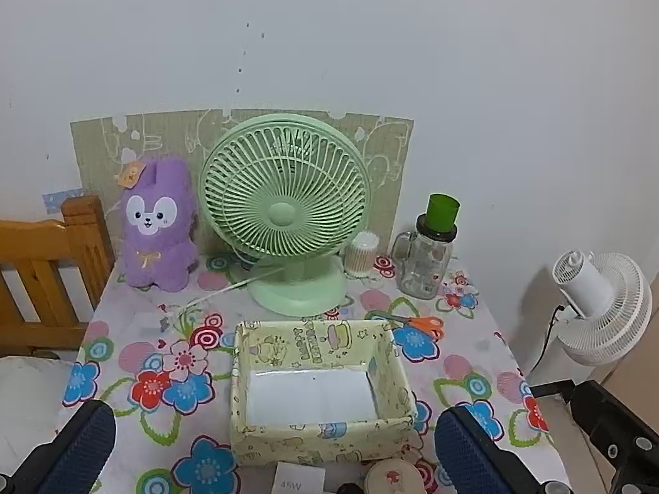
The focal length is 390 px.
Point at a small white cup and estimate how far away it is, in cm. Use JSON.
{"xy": [360, 253], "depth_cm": 67.6}
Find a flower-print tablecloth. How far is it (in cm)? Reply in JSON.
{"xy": [155, 482], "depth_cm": 40.7}
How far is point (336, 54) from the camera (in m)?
0.517
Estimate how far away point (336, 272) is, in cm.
68.6
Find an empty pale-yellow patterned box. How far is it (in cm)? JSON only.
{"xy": [318, 441], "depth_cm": 38.0}
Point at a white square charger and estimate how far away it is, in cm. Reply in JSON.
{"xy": [298, 482], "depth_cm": 39.3}
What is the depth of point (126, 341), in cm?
57.5
